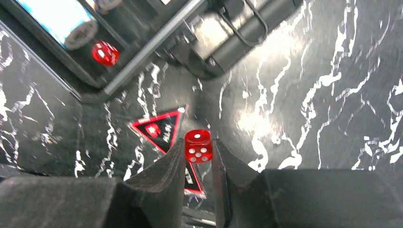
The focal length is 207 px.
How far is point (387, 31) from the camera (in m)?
0.206
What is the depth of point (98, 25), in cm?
19.5
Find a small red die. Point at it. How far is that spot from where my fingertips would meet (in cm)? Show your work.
Where the fingertips would meet: pixel (198, 142), depth ≈ 14.9 cm
Small red die: pixel (198, 146), depth ≈ 14.0 cm
Forward = object depth − fingertip depth = 14.0 − 14.9 = -0.9 cm
Right of the fingertips ≈ 0.0 cm
Down from the fingertips ≈ 0.2 cm
Distance = √(forward² + right² + down²) = √((-0.9)² + 0.0² + 0.2²) = 0.9 cm
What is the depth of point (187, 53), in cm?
18.4
